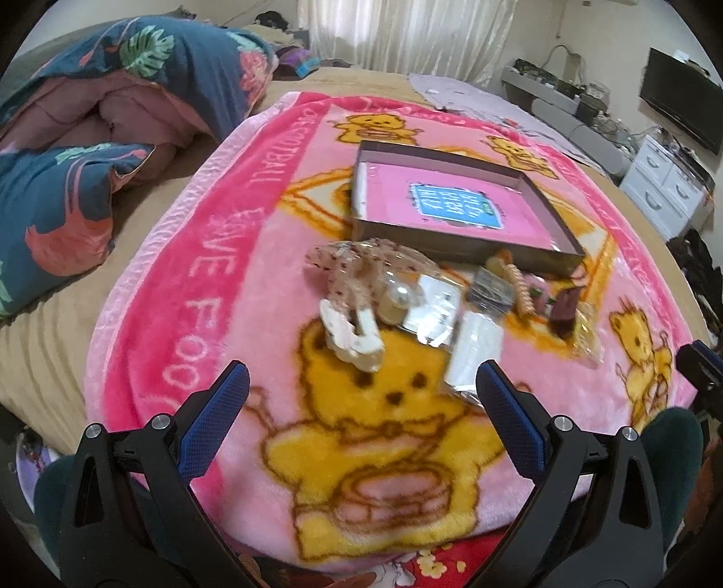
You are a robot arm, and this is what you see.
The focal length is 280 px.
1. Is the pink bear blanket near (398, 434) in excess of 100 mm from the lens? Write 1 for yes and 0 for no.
1
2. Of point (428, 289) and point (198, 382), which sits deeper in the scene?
point (428, 289)
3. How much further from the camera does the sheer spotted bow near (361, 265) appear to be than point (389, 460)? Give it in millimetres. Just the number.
48
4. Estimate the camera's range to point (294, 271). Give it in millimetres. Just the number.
258
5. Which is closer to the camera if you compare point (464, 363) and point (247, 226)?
point (464, 363)
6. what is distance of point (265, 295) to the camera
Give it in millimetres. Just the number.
235
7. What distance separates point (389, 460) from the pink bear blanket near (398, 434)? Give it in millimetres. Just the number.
20
